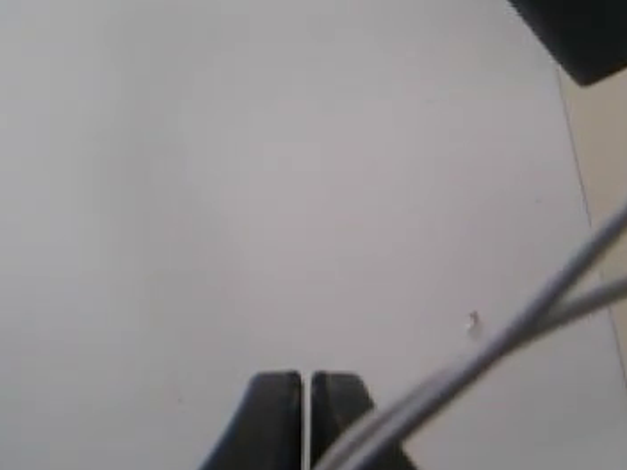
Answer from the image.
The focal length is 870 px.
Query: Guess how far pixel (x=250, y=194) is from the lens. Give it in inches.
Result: Around 24.8 in.
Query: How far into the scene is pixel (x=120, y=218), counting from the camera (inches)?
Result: The camera is 23.5 in from pixel (x=120, y=218).
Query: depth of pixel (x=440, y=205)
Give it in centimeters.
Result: The camera is 67.8 cm from pixel (x=440, y=205).
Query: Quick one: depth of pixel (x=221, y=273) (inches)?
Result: It's 24.2 in away.
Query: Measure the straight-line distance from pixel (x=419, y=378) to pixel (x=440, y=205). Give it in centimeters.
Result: About 13.3 cm apart.
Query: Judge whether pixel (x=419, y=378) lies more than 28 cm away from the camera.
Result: yes
